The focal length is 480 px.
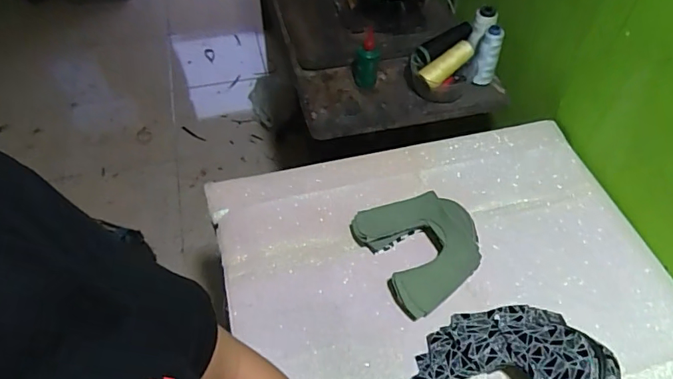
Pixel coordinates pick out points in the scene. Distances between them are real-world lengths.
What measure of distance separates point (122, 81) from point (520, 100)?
1615 millimetres

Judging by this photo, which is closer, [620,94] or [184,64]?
[620,94]

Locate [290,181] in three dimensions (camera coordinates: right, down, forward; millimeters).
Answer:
(-72, -13, 756)

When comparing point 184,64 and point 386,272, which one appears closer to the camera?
point 386,272

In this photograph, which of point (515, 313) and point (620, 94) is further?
point (620, 94)

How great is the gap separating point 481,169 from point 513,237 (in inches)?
5.07

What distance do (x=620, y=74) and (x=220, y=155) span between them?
4.437ft

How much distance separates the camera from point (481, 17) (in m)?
0.877

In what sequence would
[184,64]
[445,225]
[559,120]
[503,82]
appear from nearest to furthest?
[445,225] → [559,120] → [503,82] → [184,64]

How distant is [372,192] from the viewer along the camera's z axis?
0.748 metres

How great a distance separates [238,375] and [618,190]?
2.181 feet

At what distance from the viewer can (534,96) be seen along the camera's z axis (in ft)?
2.893

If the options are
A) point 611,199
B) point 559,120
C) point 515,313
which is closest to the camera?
point 515,313

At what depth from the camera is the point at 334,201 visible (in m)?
0.738

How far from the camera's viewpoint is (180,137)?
1778mm

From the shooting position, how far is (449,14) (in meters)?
1.118

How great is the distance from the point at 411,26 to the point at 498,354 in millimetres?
699

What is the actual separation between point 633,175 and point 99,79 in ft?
6.041

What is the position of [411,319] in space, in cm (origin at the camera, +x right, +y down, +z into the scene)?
(9.9, 17.1, 63.0)

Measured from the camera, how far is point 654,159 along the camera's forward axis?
0.670 m

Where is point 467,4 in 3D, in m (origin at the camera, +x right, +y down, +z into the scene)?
(0.302, -0.426, 1.105)

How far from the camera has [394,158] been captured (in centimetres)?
79.1

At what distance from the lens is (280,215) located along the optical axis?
71.7cm
